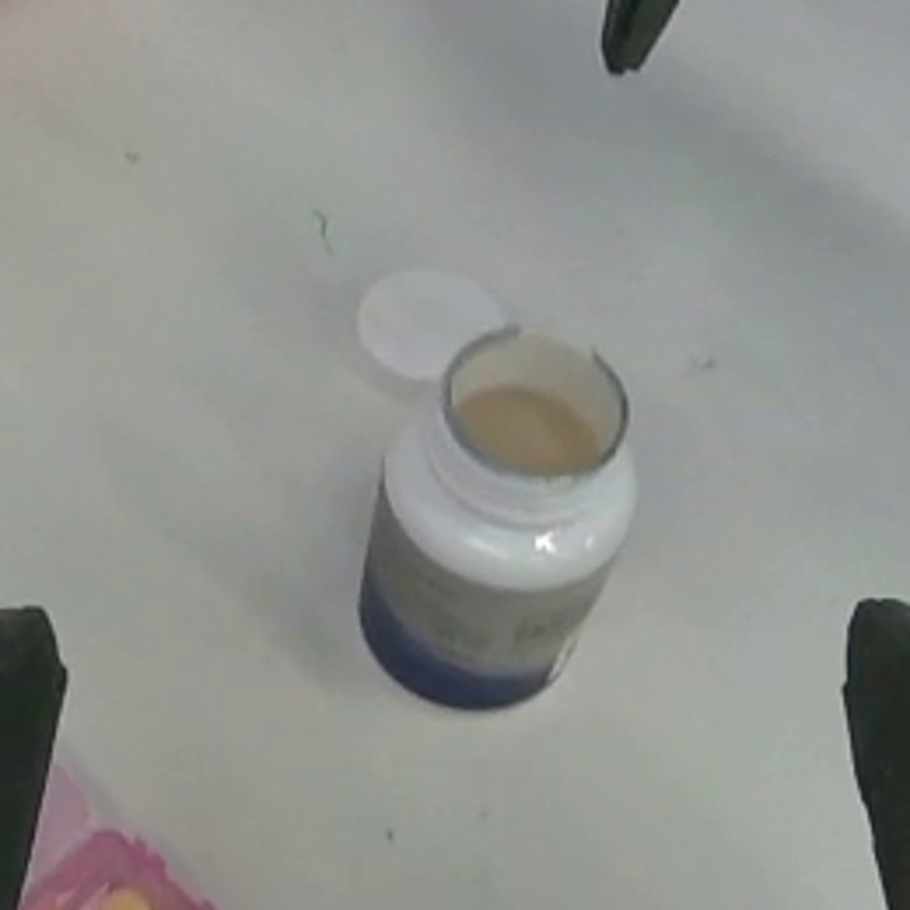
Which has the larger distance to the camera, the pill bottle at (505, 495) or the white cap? white cap
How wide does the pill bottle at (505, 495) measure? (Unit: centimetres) 4.5
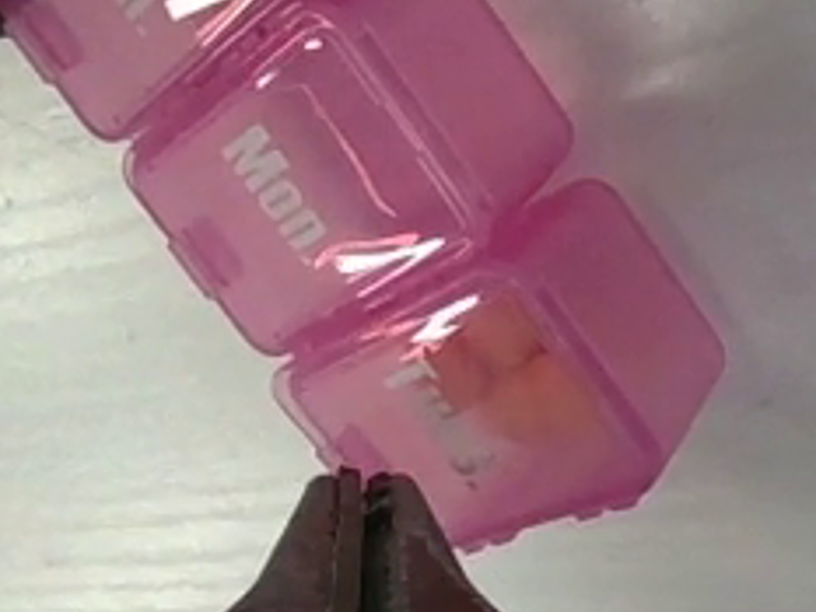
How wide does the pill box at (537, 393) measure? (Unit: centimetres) 3.6
